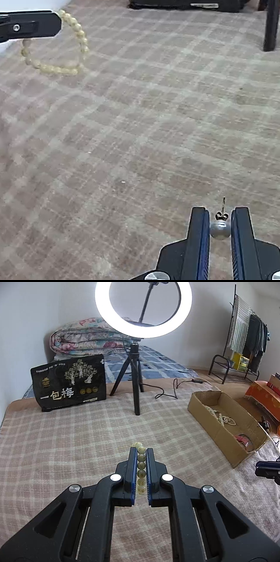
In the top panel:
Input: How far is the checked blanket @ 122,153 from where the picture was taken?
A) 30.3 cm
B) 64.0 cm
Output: A)
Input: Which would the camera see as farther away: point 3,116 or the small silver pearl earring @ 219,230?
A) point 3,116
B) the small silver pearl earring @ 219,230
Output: A)
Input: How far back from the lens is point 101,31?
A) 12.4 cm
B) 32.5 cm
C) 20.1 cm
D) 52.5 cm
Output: D)
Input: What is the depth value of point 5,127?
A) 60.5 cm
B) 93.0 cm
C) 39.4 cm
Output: C)
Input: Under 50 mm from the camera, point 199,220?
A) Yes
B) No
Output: B)
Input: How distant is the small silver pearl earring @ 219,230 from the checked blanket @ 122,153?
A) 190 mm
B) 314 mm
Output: A)
